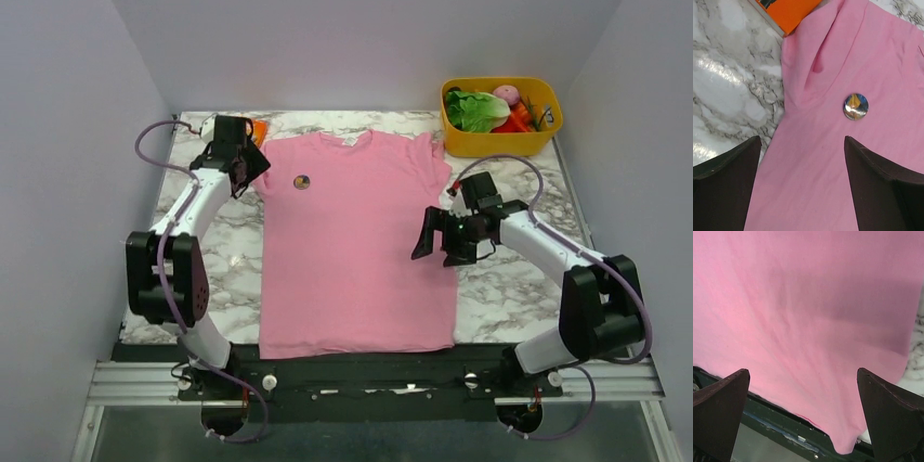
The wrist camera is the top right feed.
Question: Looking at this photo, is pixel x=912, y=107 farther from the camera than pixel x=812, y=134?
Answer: Yes.

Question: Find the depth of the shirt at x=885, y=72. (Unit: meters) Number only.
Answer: 0.323

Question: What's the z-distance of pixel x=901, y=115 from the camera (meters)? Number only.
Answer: 0.344

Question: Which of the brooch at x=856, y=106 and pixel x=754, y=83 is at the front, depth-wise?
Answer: pixel x=754, y=83

